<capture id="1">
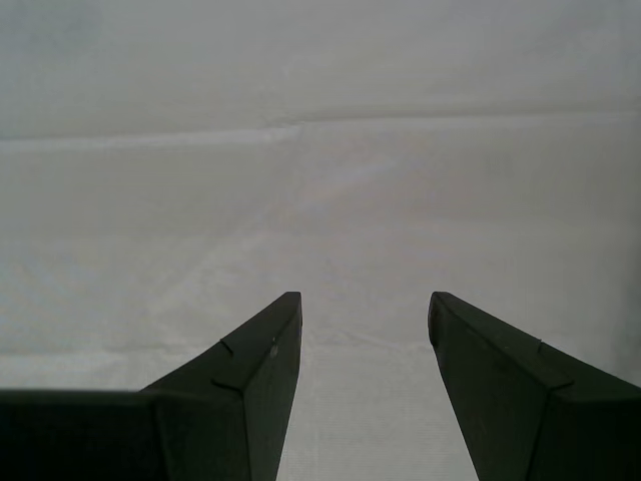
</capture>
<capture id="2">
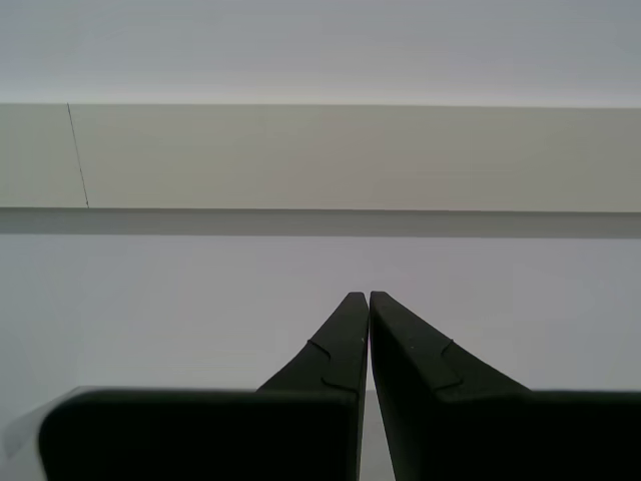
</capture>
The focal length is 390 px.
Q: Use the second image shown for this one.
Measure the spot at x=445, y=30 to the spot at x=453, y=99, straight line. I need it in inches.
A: 2.8 inches
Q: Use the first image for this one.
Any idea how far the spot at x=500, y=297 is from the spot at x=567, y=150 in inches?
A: 4.9 inches
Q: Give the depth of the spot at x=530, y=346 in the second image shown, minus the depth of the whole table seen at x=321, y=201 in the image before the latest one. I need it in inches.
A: 9.6 inches
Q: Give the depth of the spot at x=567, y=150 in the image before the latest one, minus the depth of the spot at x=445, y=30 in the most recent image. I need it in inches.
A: -4.8 inches
